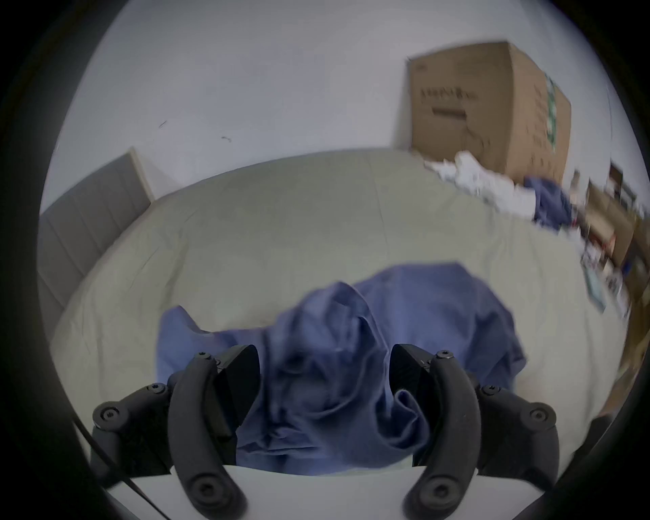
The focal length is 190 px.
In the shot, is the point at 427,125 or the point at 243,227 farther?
the point at 427,125

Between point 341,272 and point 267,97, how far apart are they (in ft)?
2.931

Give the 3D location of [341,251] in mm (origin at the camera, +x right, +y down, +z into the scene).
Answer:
(22, -12, 262)

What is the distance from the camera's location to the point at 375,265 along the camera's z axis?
235 millimetres

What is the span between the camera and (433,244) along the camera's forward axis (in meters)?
0.254

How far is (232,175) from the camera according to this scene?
0.706 meters

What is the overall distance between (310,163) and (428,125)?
564mm

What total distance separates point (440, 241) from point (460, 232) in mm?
57

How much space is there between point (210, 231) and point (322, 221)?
0.772 feet

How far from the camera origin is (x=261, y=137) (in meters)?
0.756

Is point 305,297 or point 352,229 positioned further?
point 352,229

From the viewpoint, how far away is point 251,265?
0.258m

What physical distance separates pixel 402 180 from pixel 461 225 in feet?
0.715

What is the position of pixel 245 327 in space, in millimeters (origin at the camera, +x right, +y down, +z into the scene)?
(-85, 71, 186)

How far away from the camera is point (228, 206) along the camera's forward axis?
43.8cm

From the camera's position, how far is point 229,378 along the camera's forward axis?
6.6 centimetres

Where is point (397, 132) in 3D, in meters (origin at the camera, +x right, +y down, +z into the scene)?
(0.367, -0.654, 0.799)

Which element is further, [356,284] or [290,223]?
[290,223]

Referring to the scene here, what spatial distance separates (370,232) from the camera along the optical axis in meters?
0.288

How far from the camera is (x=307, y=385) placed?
0.450 ft

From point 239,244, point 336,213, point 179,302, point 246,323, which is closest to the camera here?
point 246,323

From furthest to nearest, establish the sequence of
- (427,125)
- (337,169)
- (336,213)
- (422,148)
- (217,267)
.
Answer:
(422,148) > (427,125) > (337,169) > (336,213) > (217,267)

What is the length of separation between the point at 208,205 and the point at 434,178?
65.1 cm
